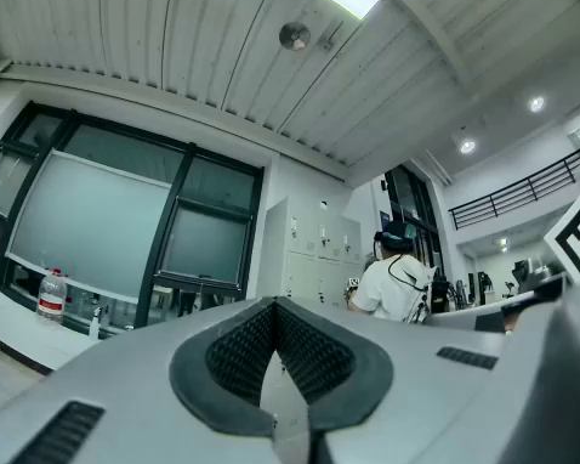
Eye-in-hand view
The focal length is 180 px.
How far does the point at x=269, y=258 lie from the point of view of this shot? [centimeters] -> approx. 143.1 centimeters
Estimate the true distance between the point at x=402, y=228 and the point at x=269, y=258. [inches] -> approx. 37.7 inches
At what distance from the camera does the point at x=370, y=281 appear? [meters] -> approx. 0.982 meters
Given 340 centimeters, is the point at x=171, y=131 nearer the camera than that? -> yes
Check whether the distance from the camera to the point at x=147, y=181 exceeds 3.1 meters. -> no
